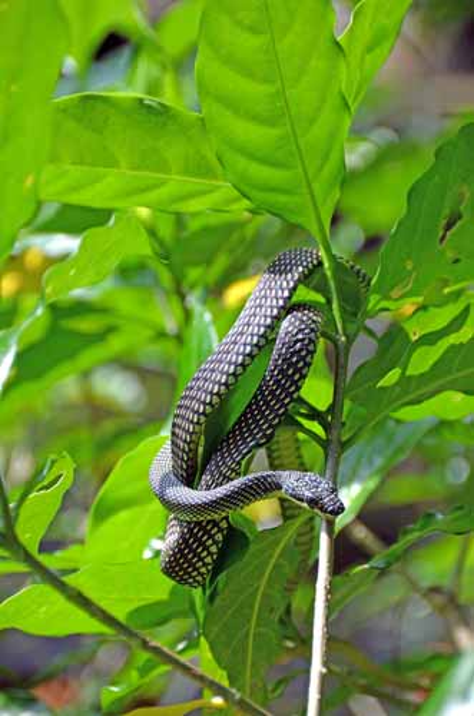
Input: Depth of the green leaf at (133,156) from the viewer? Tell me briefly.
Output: 0.566 meters from the camera.
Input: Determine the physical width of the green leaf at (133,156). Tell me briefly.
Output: 0.037 meters wide.
